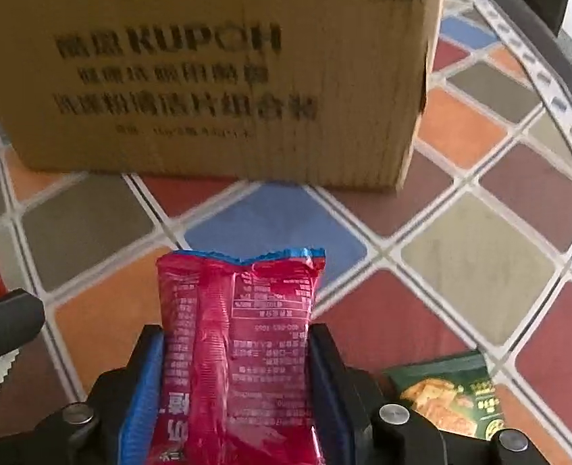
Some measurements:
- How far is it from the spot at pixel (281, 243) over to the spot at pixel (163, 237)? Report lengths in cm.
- 5.9 cm
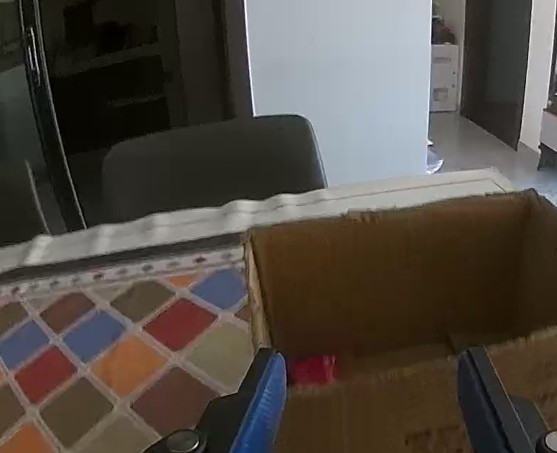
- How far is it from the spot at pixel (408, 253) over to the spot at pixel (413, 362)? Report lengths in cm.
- 10.6 cm
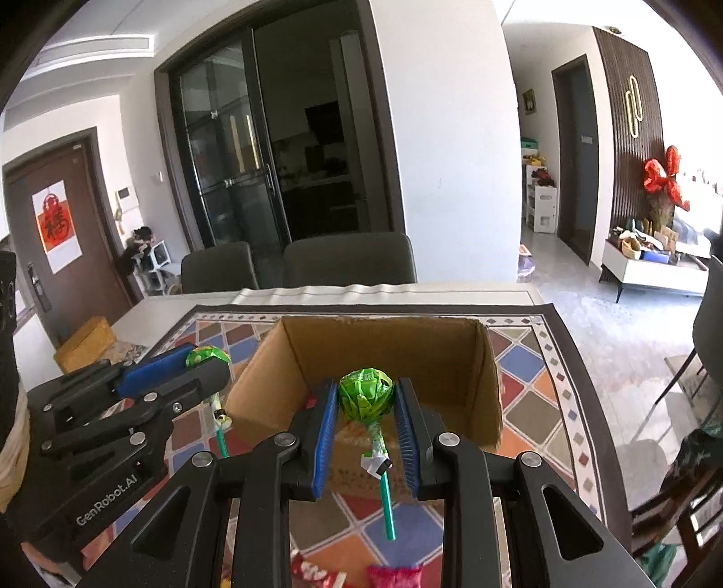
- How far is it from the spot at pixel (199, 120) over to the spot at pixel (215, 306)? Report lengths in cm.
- 151.8 cm
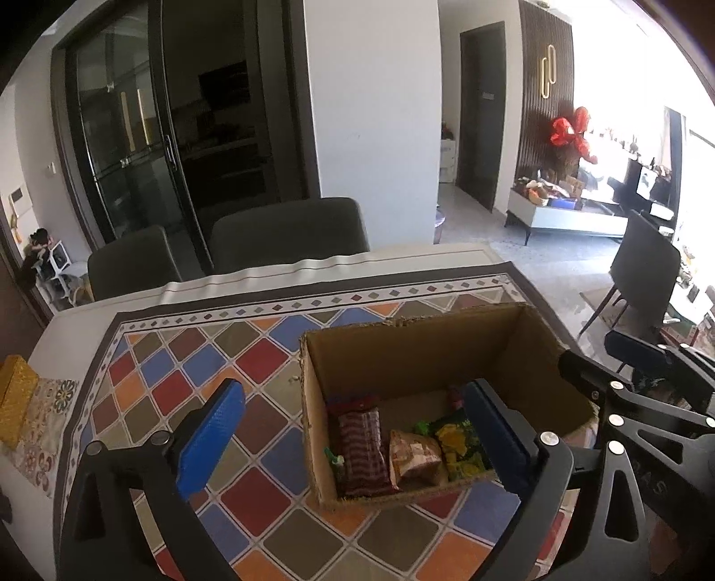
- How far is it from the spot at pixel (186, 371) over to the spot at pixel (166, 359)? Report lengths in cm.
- 6.4 cm
